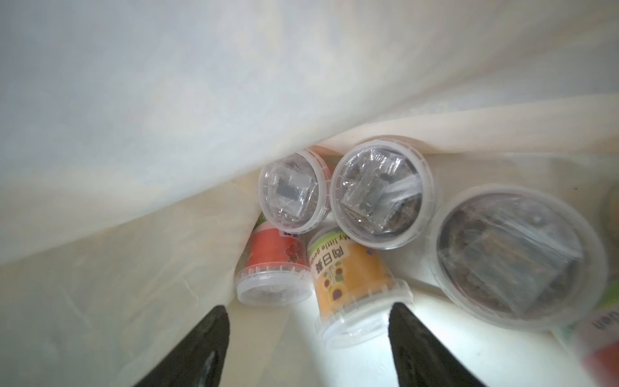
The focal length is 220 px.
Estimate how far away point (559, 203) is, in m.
0.101
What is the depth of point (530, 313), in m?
0.102
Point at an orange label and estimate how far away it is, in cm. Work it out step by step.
Location: (351, 273)
Opposite edges: (327, 232), (358, 299)
Size in pixels = sqrt((358 - 327)**2 + (299 - 232)**2) = 74 px
Physical size ~ 4.8 cm
Depth = focal length * physical size / size in pixels = 220 * 4.8 / 74 = 14.3 cm
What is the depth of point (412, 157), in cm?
13.8
